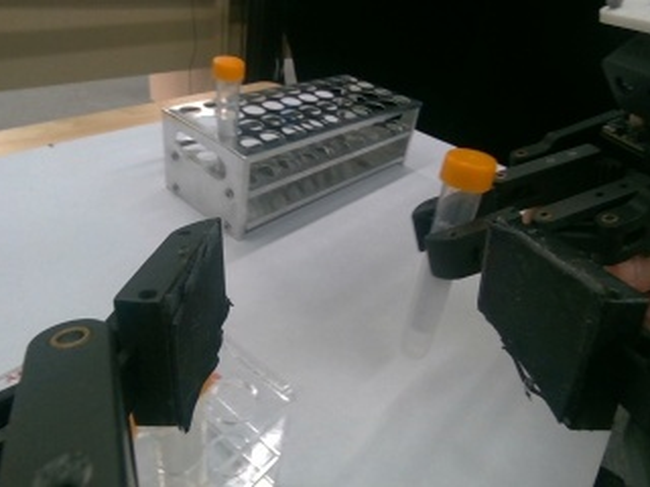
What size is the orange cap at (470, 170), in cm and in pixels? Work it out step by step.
Actual size: about 2.0 cm
Endpoints: (443, 163), (492, 176)
Size in pixels = sqrt((492 - 443)^2 + (176 - 163)^2) = 51 px
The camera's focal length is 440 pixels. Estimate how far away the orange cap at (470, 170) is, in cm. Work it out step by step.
Depth = focal length * actual size / size in pixels = 440 * 2.0 / 51 = 17.3 cm
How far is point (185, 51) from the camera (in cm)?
169.9
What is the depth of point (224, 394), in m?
0.163
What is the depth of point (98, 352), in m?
0.065
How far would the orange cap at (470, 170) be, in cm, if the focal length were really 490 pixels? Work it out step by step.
Depth = focal length * actual size / size in pixels = 490 * 2.0 / 51 = 19.2 cm
